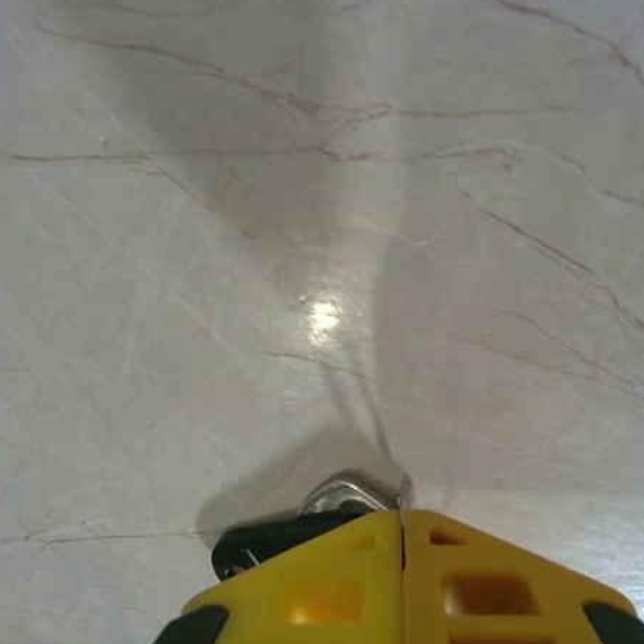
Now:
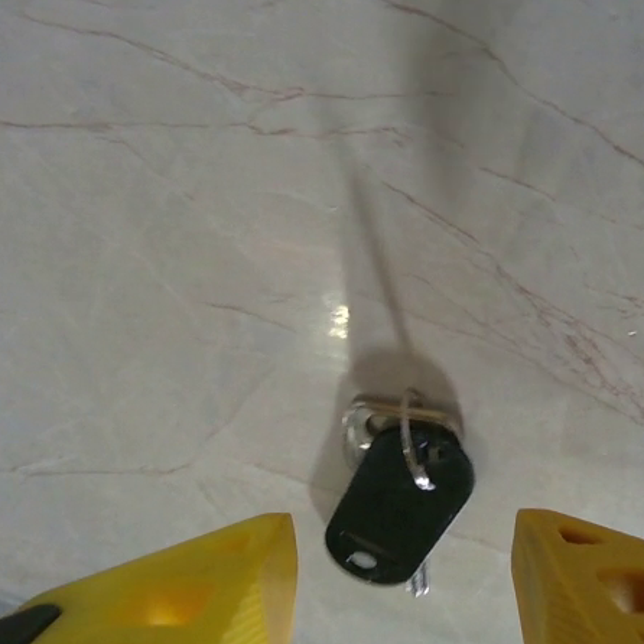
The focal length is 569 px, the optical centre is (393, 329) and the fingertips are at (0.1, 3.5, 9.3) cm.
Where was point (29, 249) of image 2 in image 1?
[46, 299]
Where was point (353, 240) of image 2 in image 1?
[443, 277]
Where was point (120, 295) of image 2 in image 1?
[158, 346]
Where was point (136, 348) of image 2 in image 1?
[176, 403]
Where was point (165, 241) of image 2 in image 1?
[214, 285]
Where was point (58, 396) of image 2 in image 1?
[82, 458]
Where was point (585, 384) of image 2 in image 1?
out of view
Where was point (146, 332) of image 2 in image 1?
[189, 386]
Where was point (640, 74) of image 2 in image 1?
out of view
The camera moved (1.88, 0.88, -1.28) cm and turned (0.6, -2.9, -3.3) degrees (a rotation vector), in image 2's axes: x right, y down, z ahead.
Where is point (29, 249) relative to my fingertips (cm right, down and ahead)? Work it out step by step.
Match in image 1: (46, 299)
Lens distortion: small
Corrected for the turn = (46, 299) rotated by (-0.6, 2.9, 3.3) degrees = (87, 287)
Disparity in x = 87 − 29 = 58 px
Pixels from centre = 87 − 393 = -306 px
Depth = (focal length × move right − pixels from centre × move ahead) ÷ disparity = (569 × 1.88 − (-306) × (-1.28)) ÷ 58 = (1069.72 − 391.68) ÷ 58 = 678.04 ÷ 58 = 11.7 cm
Right of the camera = (x − centre x) × depth ÷ focal length = (29 − 393) × 11.7 ÷ 569 = -7.5 cm
Down from the camera = (y − centre y) × depth ÷ focal length = (249 − 329) × 11.7 ÷ 569 = -1.6 cm
Offset = (right, down, depth) − fingertips = (-7.5, -1.6, 11.7) − (0.1, 3.5, 9.3) = (-7.6, -5.1, 2.4) cm
Between the fingers? no
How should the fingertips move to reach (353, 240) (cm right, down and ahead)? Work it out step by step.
Match in image 1: (443, 277)
Lens distortion: small
Corrected for the turn = (443, 277) rotated by (-0.6, 2.9, 3.3) degrees = (475, 287)
Disparity in x = 475 − 353 = 122 px
Pixels from centre = 475 − 393 = 82 px
Depth = (focal length × move right − pixels from centre × move ahead) ÷ disparity = (569 × 1.88 − 82 × (-1.28)) ÷ 122 = (1069.72 − (-104.96)) ÷ 122 = 1174.68 ÷ 122 = 9.6 cm
Right of the camera = (x − centre x) × depth ÷ focal length = (353 − 393) × 9.6 ÷ 569 = -0.7 cm
Down from the camera = (y − centre y) × depth ÷ focal length = (240 − 329) × 9.6 ÷ 569 = -1.5 cm
Offset = (right, down, depth) − fingertips = (-0.7, -1.5, 9.6) − (0.1, 3.5, 9.3) = (-0.8, -5.0, 0.3) cm
Between the fingers? no
